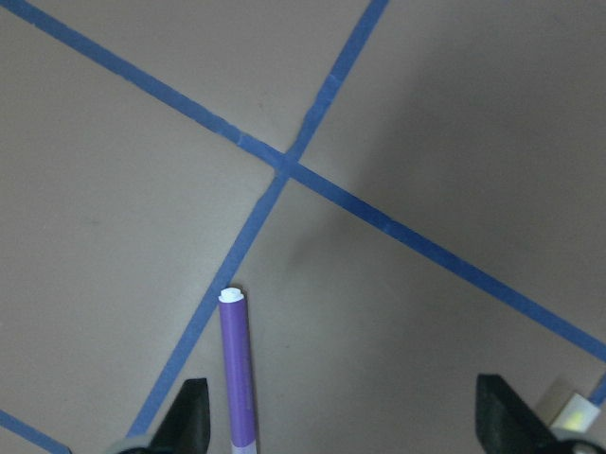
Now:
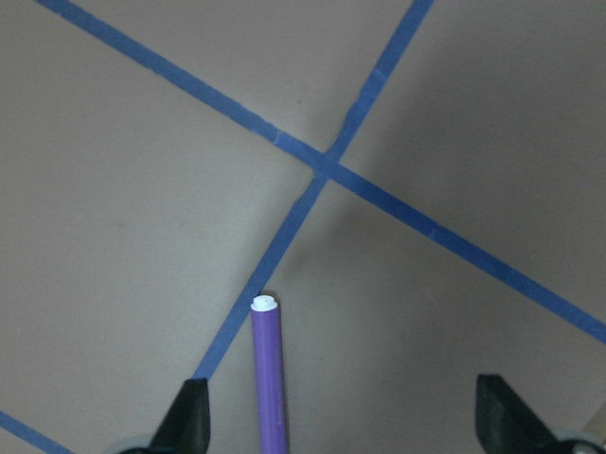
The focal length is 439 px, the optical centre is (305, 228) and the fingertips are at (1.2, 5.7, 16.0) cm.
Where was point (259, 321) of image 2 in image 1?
[227, 311]
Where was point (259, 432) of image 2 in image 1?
[229, 417]
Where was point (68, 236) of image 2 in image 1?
[44, 234]
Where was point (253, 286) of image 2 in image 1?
[220, 279]
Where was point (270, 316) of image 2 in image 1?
[237, 307]
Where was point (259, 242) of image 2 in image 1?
[226, 238]
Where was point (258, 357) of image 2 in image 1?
[226, 346]
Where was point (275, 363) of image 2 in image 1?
[242, 351]
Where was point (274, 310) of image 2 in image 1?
[240, 301]
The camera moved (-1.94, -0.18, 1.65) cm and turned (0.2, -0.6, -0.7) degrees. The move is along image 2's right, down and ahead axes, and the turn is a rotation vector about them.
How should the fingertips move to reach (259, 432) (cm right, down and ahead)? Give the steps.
Same point in image 1: (229, 417)
Lens distortion: small
With the camera's turn undone = (229, 417) rotated by (-0.2, 0.6, 0.7) degrees = (231, 418)
Disparity in x = 231 - 259 = -28 px
Pixels from centre = 231 - 305 = -74 px
Depth = (focal length × move right - pixels from centre × move ahead) / disparity = (439 × (-1.94) - (-74) × 1.65) / (-28) = (-851.66 - (-122.1)) / (-28) = -729.56 / (-28) = 26.1 cm
Right of the camera = (x - centre x) × depth / focal length = (259 - 305) × 26.1 / 439 = -2.7 cm
Down from the camera = (y - centre y) × depth / focal length = (432 - 228) × 26.1 / 439 = 12.1 cm
Offset = (right, down, depth) - fingertips = (-2.7, 12.1, 26.1) - (1.2, 5.7, 16.0) = (-3.9, 6.4, 10.1) cm
Between the fingers? no
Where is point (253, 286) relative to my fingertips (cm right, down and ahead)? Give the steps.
Same point in image 1: (220, 279)
Lens distortion: small
With the camera's turn undone = (220, 279) rotated by (-0.2, 0.6, 0.7) degrees = (224, 279)
Disparity in x = 224 - 253 = -29 px
Pixels from centre = 224 - 305 = -81 px
Depth = (focal length × move right - pixels from centre × move ahead) / disparity = (439 × (-1.94) - (-81) × 1.65) / (-29) = (-851.66 - (-133.65)) / (-29) = -718.01 / (-29) = 24.8 cm
Right of the camera = (x - centre x) × depth / focal length = (253 - 305) × 24.8 / 439 = -2.9 cm
Down from the camera = (y - centre y) × depth / focal length = (286 - 228) × 24.8 / 439 = 3.3 cm
Offset = (right, down, depth) - fingertips = (-2.9, 3.3, 24.8) - (1.2, 5.7, 16.0) = (-4.1, -2.4, 8.8) cm
Between the fingers? no
